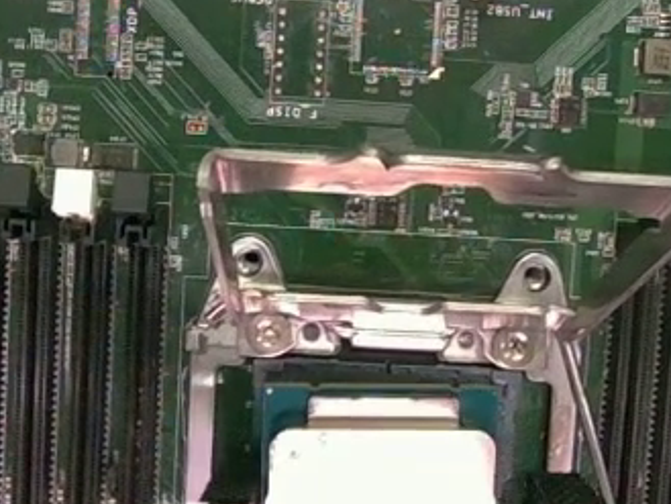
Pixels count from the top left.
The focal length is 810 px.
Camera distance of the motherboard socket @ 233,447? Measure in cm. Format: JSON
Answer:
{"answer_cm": 16.1}
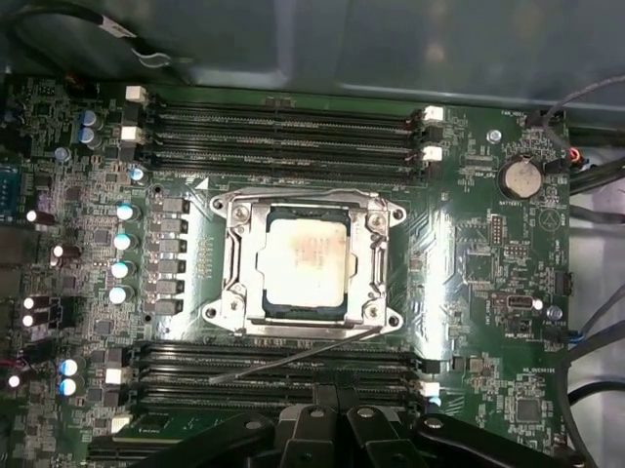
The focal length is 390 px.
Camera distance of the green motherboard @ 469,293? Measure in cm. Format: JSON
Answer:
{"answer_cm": 20.7}
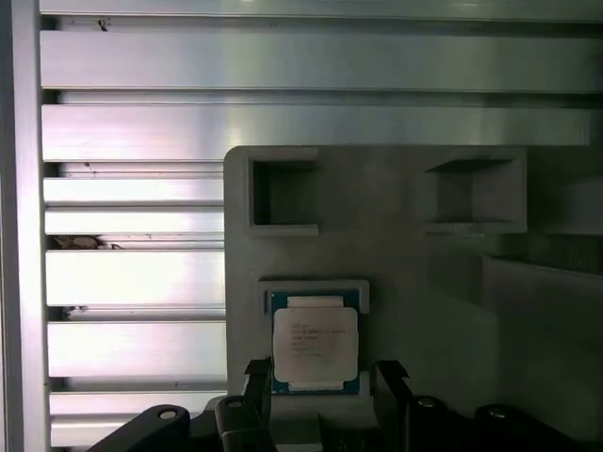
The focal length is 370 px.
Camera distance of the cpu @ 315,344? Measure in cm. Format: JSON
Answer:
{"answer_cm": 18.8}
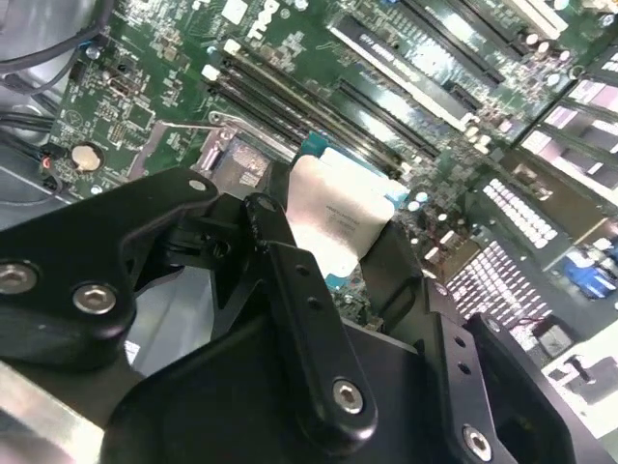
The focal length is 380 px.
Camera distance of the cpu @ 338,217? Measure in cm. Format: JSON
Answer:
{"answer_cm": 14.7}
